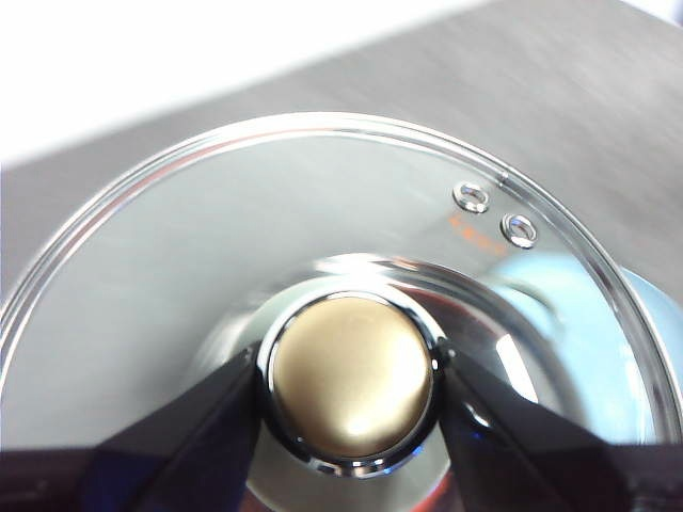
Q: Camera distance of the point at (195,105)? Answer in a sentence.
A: Along the camera's viewing axis, the point at (195,105) is 73.0 cm out.
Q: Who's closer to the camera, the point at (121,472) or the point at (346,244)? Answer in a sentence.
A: Between the point at (121,472) and the point at (346,244), the one more in the foreground is the point at (121,472).
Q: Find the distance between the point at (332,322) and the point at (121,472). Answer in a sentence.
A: The straight-line distance between the point at (332,322) and the point at (121,472) is 5.8 cm.
